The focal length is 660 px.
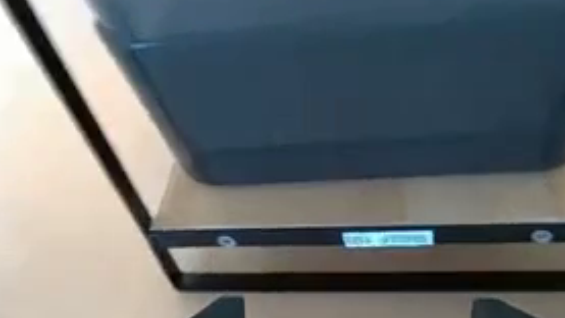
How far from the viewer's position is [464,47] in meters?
0.223

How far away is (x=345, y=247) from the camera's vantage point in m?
0.293

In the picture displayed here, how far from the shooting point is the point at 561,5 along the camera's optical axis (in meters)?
0.206

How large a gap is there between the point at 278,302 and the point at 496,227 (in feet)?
0.343

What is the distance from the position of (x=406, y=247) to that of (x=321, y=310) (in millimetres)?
53

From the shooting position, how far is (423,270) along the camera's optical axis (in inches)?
11.57

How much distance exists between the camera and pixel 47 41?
0.724 feet

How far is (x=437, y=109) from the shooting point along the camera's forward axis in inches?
9.68

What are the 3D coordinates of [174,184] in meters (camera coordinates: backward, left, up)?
(-0.302, 0.049, -0.012)

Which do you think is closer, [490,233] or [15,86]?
[490,233]

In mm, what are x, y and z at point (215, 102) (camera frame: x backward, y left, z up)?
(-256, 26, 21)

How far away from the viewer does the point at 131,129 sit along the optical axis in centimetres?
41.1

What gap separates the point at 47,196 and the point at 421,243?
0.224 meters

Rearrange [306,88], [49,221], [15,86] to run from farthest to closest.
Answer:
1. [15,86]
2. [49,221]
3. [306,88]

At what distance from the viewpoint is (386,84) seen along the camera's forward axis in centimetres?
23.9

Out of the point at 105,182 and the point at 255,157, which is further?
the point at 105,182

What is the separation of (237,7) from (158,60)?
1.54 inches

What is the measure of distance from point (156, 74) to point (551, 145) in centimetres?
15.4

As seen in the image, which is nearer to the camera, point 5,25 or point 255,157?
point 255,157

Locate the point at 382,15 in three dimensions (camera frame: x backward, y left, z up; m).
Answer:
(-0.217, -0.033, 0.046)

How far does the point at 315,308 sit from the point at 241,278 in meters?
0.038

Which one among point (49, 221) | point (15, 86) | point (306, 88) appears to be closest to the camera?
point (306, 88)

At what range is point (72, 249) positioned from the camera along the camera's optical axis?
348 millimetres
